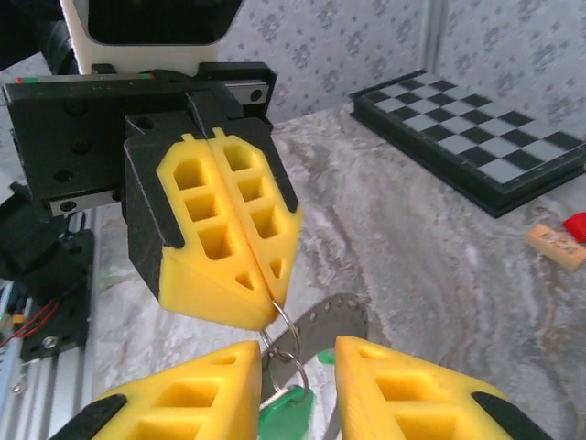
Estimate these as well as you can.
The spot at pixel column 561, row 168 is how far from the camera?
I'd say 0.471 meters.
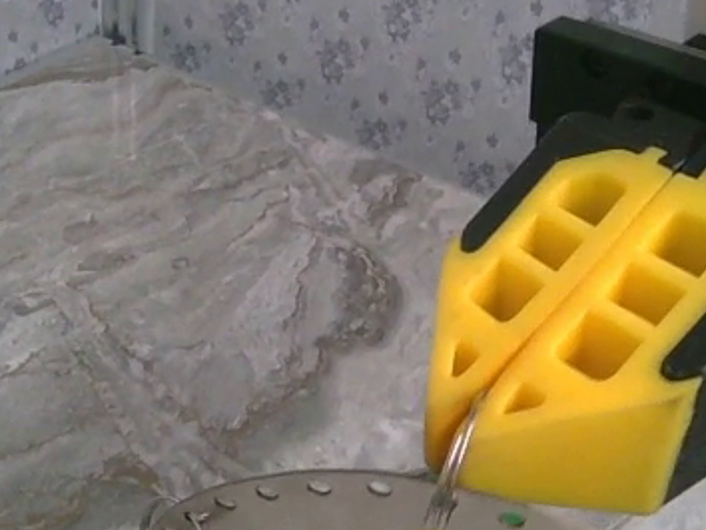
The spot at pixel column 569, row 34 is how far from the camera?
I'd say 0.168 meters.
